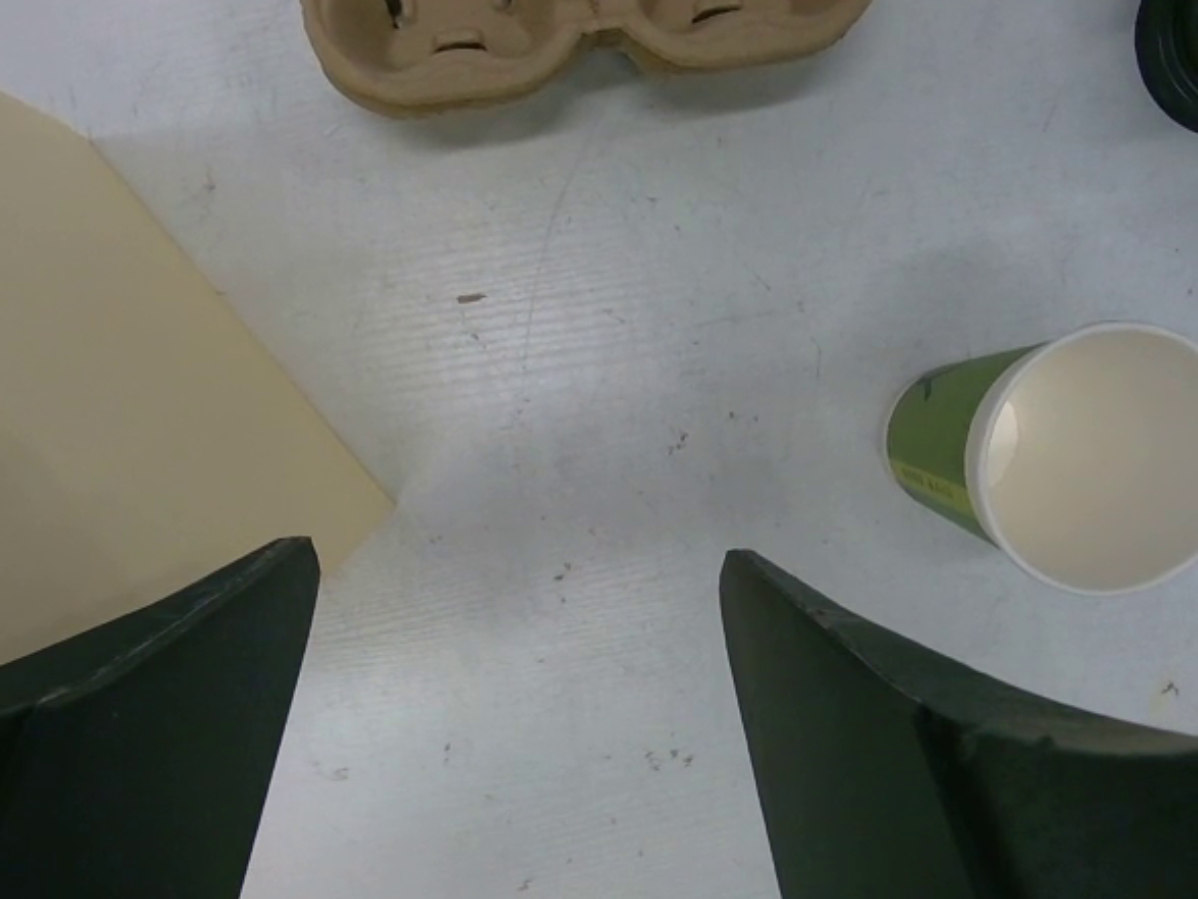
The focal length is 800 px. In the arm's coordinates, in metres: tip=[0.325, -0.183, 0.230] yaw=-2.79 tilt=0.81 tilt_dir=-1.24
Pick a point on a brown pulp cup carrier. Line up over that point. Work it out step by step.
Brown pulp cup carrier: pixel (408, 41)
Going straight down, the gripper lands at: (528, 471)
Gap right in the image ≈ -0.050 m
Gap up in the image ≈ 0.177 m
Image right, in the arm's axes = (cos(yaw), sin(yaw)) = (cos(-2.79), sin(-2.79)) = (-0.939, -0.344)
Image up, in the arm's axes = (-sin(yaw), cos(yaw)) = (0.344, -0.939)
Move = gap right · image right + gap up · image up = -0.050 · (-0.939, -0.344) + 0.177 · (0.344, -0.939) = (0.108, -0.149) m
Target = tip + move = (0.325, -0.183) + (0.108, -0.149) = (0.433, -0.332) m
Distance to move = √(0.108² + (-0.149)²) = 0.184 m
Lined up before the move (within 0.02 m)? 0.184 ≥ 0.02, so no
